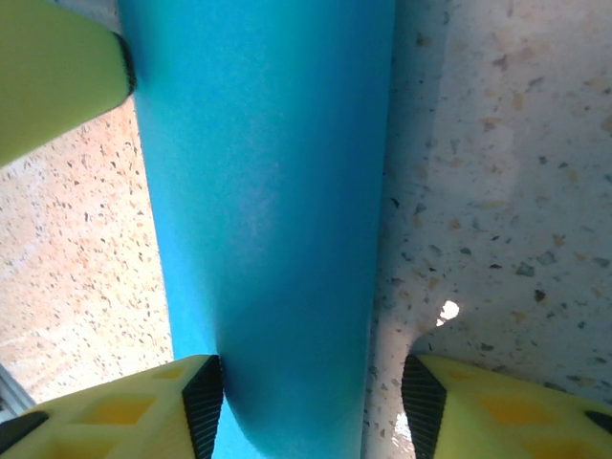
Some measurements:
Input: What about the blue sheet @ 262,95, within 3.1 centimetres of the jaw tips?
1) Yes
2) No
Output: 2) No
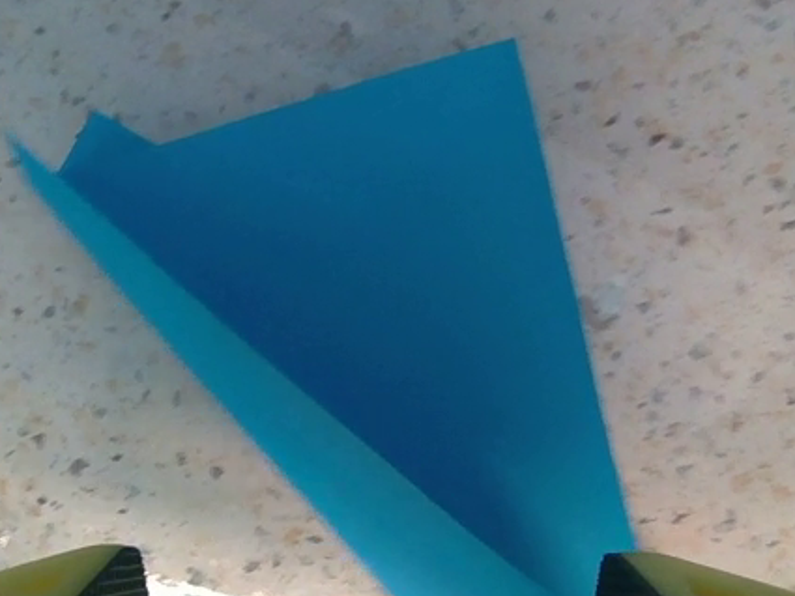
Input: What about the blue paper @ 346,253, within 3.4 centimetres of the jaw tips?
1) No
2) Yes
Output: 1) No
